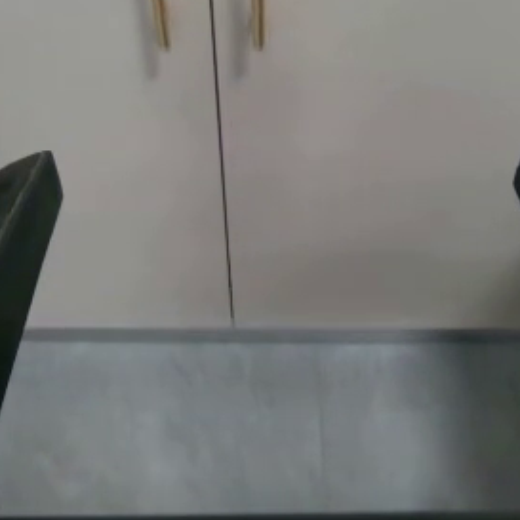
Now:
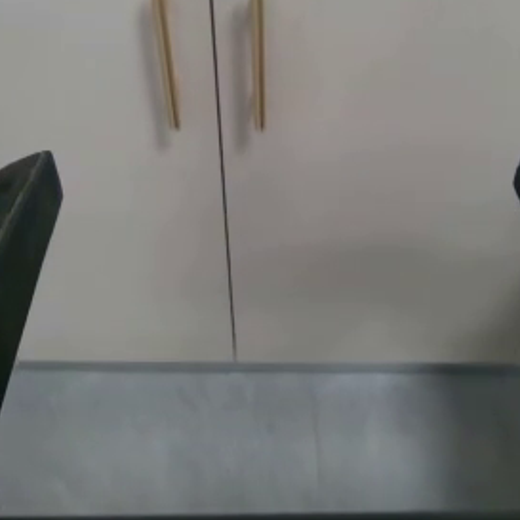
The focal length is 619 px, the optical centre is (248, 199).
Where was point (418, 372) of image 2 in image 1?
[425, 341]
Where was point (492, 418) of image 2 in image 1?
[506, 391]
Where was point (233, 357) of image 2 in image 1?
[231, 323]
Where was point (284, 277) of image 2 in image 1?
[285, 230]
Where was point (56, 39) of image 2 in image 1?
out of view
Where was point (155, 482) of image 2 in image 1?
[146, 459]
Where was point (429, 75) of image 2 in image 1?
out of view
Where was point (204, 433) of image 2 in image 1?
[200, 407]
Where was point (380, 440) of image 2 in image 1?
[387, 414]
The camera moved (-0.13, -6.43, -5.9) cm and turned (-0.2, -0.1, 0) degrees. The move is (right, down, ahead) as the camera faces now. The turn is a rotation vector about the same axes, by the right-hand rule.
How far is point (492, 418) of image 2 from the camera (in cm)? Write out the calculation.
Match in image 1: (506, 391)
Lens distortion: small
Corrected for the turn = (506, 391) rotated by (0.2, 0.1, 0) degrees = (507, 389)
Disparity in y = 389 - 418 = -29 px
Pixels from centre = 389 - 199 = 190 px
Depth = (focal length * move down - pixels from centre * move ahead) / disparity = (619 * (-6.43) - 190 * (-5.9)) / (-29) = (-3980.17 - (-1121)) / (-29) = -2859.17 / (-29) = 98.6 cm
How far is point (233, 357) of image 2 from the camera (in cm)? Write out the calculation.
Match in image 1: (231, 323)
Lens distortion: small
Corrected for the turn = (231, 323) rotated by (0.2, 0.1, 0) degrees = (232, 321)
Disparity in y = 321 - 357 = -36 px
Pixels from centre = 321 - 199 = 122 px
Depth = (focal length * move down - pixels from centre * move ahead) / disparity = (619 * (-6.43) - 122 * (-5.9)) / (-36) = (-3980.17 - (-719.8)) / (-36) = -3260.37 / (-36) = 90.6 cm
